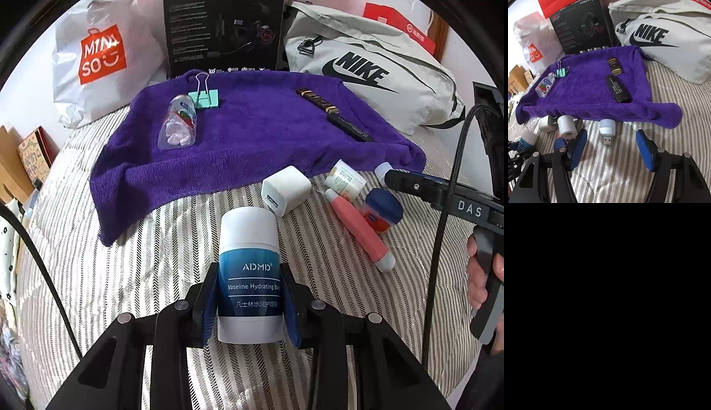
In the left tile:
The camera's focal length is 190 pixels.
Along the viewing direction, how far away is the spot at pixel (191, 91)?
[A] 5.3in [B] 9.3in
[B]
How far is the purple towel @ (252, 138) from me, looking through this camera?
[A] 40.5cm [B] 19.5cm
[B]
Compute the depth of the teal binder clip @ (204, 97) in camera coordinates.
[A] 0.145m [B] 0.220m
[B]
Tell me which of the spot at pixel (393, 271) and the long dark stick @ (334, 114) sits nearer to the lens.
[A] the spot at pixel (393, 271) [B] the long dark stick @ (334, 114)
[A]
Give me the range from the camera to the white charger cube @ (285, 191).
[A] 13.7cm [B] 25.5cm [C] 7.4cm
[A]
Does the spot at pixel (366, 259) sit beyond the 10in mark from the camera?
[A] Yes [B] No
[B]
